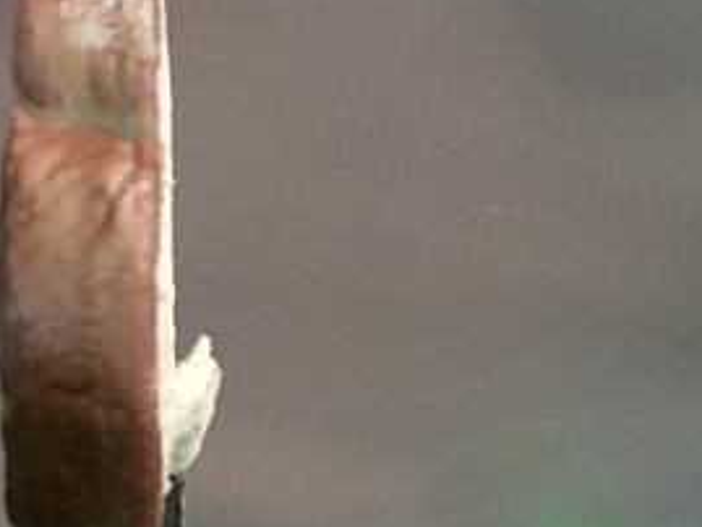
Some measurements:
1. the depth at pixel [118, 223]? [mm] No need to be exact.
Approximately 105 mm
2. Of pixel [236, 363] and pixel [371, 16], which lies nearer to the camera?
Pixel [371, 16]
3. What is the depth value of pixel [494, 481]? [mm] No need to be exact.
Approximately 848 mm
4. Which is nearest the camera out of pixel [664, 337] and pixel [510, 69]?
Pixel [510, 69]
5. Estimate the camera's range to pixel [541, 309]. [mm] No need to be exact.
Approximately 711 mm
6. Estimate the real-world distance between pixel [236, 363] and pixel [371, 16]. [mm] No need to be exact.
Approximately 255 mm
